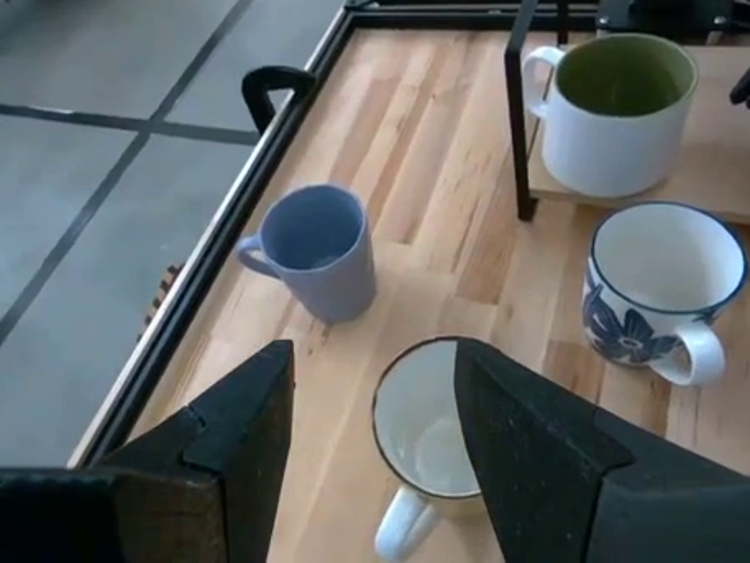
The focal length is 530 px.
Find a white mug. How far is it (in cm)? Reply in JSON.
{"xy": [589, 128], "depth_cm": 37.9}
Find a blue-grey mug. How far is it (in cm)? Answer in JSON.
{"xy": [309, 240], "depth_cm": 46.8}
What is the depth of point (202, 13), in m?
2.663
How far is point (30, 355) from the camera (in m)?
1.718
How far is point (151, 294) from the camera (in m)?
1.717
